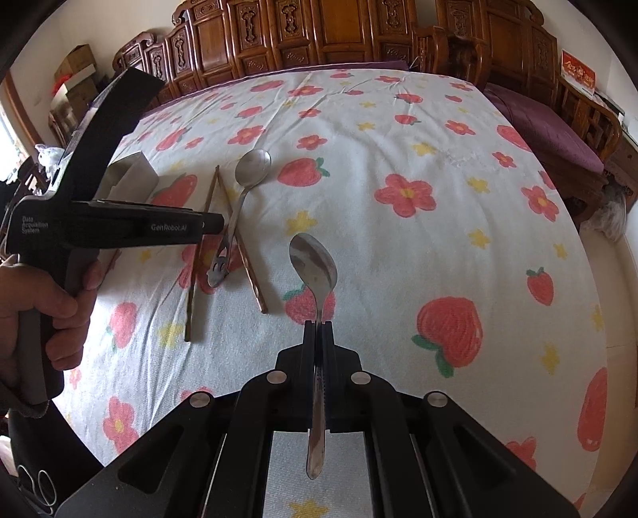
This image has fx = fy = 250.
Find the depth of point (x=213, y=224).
It's 7.8 in away.
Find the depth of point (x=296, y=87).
It's 15.8 in away.
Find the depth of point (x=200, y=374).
It's 5.8 in away.
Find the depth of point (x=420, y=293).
It's 6.2 in away.
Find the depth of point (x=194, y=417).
It's 2.2 in away.
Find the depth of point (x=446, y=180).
It's 8.3 in away.
